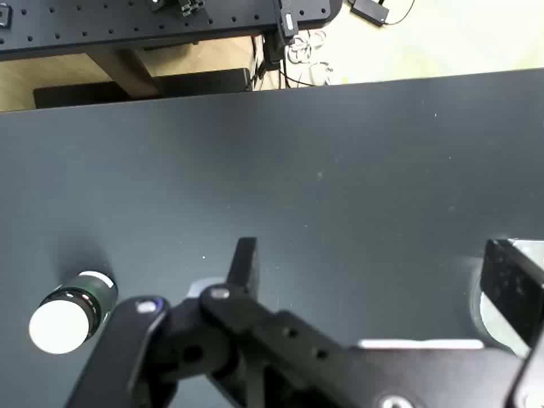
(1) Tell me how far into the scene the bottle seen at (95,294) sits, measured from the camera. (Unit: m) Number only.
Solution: 0.483
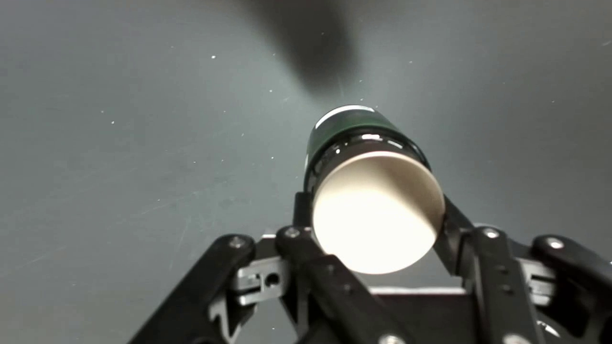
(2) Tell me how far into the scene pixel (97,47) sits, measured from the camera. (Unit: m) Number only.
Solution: 0.314
